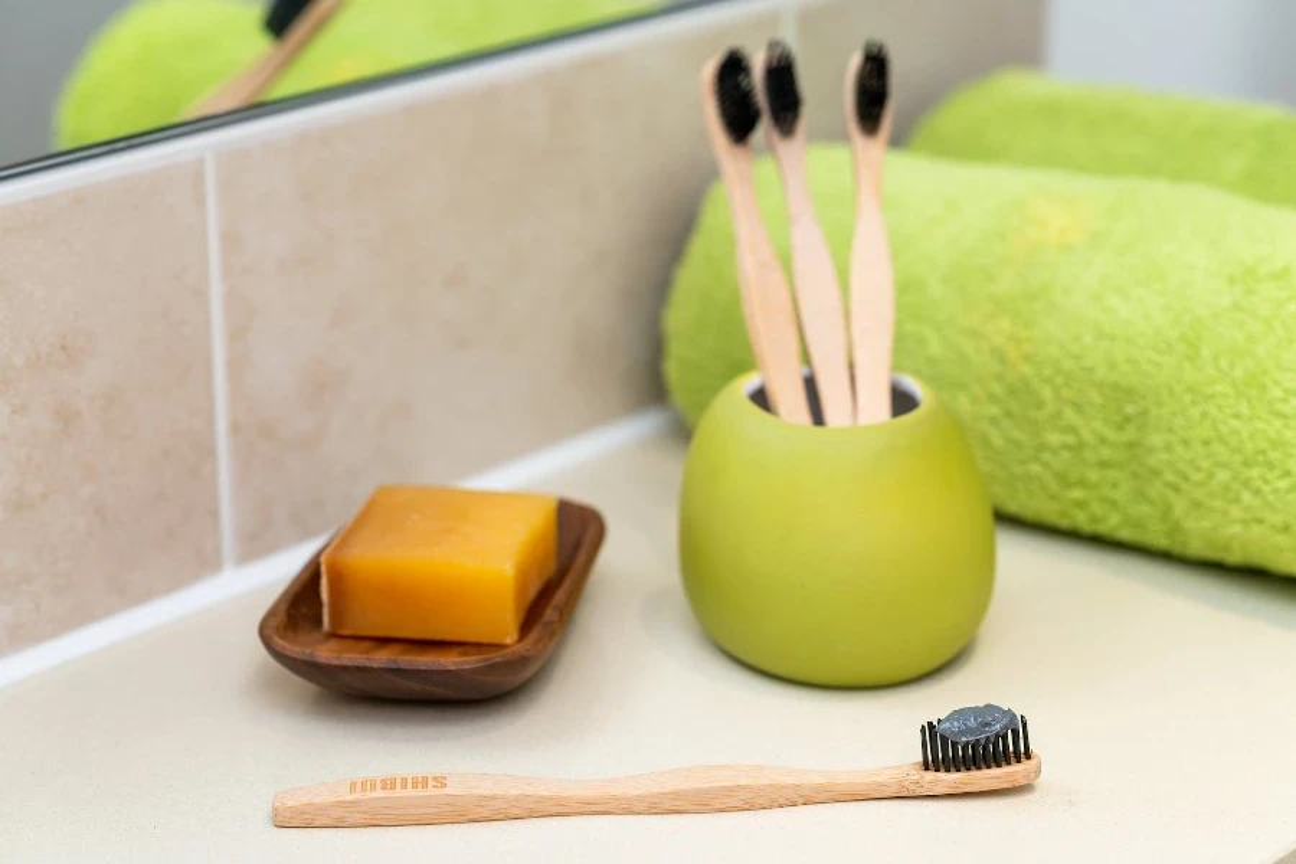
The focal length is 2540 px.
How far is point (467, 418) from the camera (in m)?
0.826
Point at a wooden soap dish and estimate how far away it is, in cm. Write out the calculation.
Pixel: (431, 660)
Edge pixels: (284, 666), (578, 599)
Span in pixels = √((578 - 284)² + (666 - 599)²) = 302 px
Physical span ≈ 8.2 cm
Distance = focal length × physical span / span in pixels = 2540 × 8.2 / 302 = 69.0 cm
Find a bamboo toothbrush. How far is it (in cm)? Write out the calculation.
Pixel: (671, 792)
Edge pixels: (274, 815), (1034, 758)
Span in pixels = √((1034 - 274)² + (815 - 758)²) = 762 px
Physical span ≈ 19.6 cm
Distance = focal length × physical span / span in pixels = 2540 × 19.6 / 762 = 65.3 cm
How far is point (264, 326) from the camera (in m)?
0.755
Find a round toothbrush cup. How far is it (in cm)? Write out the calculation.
Pixel: (835, 539)
Edge pixels: (683, 493), (991, 585)
Span in pixels = √((991 - 683)² + (585 - 493)²) = 321 px
Physical span ≈ 8.8 cm
Distance = focal length × physical span / span in pixels = 2540 × 8.8 / 321 = 69.6 cm
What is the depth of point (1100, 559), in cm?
78.7
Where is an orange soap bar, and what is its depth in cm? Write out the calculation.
Pixel: (441, 565)
Edge pixels: (320, 585), (556, 545)
Span in pixels = √((556 - 320)² + (585 - 545)²) = 239 px
Physical span ≈ 6.6 cm
Distance = focal length × physical span / span in pixels = 2540 × 6.6 / 239 = 70.1 cm
